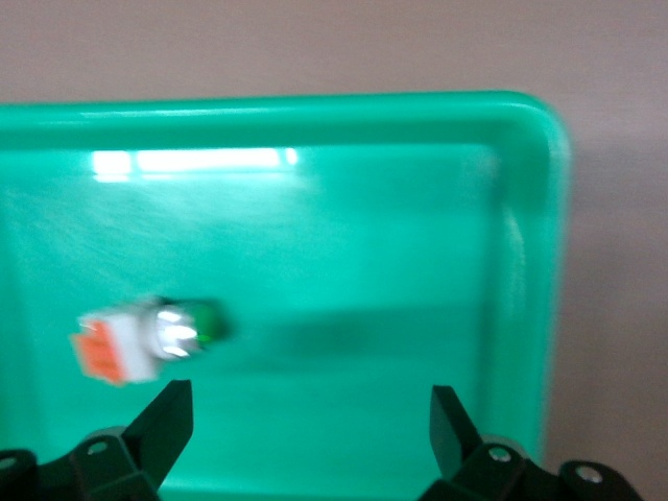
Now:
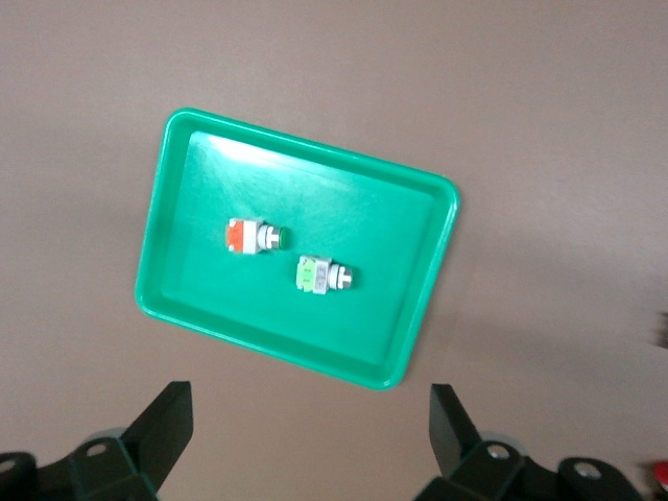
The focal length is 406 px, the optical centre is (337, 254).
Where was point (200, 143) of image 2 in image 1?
out of view
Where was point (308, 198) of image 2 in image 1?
[232, 227]
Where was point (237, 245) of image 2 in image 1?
[111, 372]
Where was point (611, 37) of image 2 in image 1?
out of view
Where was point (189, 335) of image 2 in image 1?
out of view
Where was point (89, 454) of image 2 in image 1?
on the gripper
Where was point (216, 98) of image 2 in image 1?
out of view
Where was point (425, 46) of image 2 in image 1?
out of view
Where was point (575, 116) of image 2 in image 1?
out of view
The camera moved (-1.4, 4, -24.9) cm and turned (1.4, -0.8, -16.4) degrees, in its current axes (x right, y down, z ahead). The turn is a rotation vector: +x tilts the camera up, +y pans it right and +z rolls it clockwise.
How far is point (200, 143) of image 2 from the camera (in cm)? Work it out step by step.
In image 1: out of view, so can't triangulate
Depth by eye ≈ 47.3 cm
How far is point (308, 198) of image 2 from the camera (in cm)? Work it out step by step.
In image 1: (232, 227)
Lens distortion: small
Without the rotation = (232, 227) rotated by (-1.4, 0.8, 16.4) degrees = (249, 209)
Shift in x = 249 - 308 = -59 px
Pixels from centre = 249 - 337 = -88 px
Depth = (focal length × move right - pixels from centre × move ahead) / shift = (406 × (-1.4) - (-88) × (-24.9)) / (-59) = (-568.4 - 2191.2) / (-59) = -2759.6 / (-59) = 46.8 cm
